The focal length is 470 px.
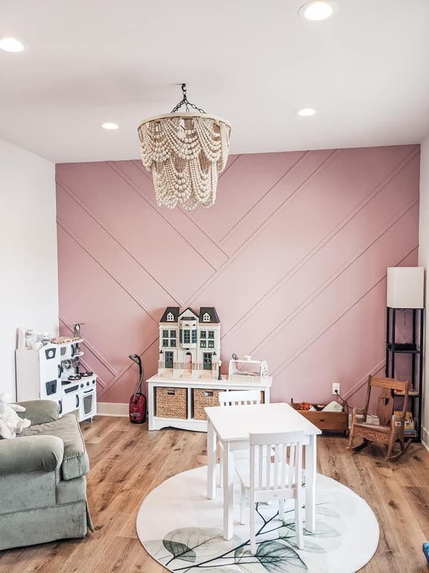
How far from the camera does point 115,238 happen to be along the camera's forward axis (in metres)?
5.12

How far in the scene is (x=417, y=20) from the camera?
223 centimetres

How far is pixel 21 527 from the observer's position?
2678 millimetres

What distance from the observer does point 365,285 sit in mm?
4684

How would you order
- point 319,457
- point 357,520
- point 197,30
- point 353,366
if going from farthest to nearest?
1. point 353,366
2. point 319,457
3. point 357,520
4. point 197,30

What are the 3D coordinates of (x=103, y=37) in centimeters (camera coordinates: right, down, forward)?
(-56, -127, 239)

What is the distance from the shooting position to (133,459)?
397cm

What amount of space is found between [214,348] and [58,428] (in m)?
1.88

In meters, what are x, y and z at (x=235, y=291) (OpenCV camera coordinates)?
(0.22, 0.05, 4.93)

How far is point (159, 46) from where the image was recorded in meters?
2.49

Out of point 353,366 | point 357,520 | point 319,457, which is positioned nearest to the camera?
point 357,520

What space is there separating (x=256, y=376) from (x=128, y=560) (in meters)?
2.30

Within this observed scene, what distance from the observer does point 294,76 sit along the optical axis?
290 centimetres

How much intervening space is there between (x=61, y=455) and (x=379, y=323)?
326 centimetres

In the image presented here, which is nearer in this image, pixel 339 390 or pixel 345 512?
pixel 345 512

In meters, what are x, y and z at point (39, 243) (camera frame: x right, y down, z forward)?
(-1.83, -0.44, 4.88)

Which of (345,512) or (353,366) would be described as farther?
(353,366)

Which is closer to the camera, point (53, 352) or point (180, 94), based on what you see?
point (180, 94)

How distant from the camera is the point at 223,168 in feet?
9.52

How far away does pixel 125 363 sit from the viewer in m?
5.18

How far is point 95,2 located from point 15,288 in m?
3.05

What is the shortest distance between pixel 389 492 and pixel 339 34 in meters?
3.01

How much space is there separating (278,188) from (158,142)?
238 cm
